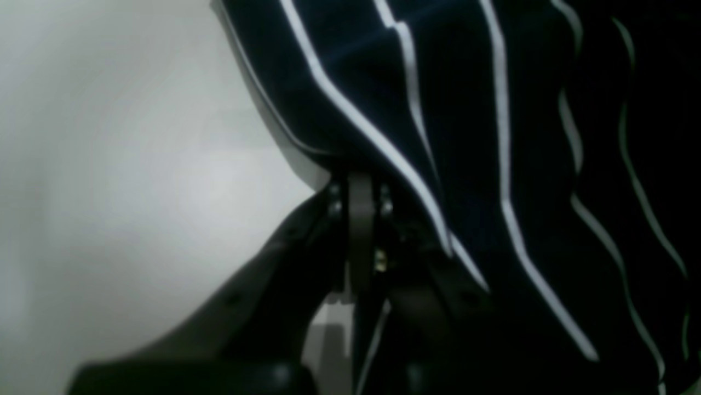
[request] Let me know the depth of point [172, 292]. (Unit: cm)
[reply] 13.4 centimetres.
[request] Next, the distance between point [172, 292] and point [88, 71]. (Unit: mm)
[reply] 108 millimetres.
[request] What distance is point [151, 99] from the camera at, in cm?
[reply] 13.9 centimetres.
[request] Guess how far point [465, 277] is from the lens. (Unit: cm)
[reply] 6.9 centimetres.
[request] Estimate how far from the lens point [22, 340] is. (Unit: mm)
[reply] 123 millimetres.
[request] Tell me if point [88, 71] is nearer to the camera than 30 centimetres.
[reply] Yes.
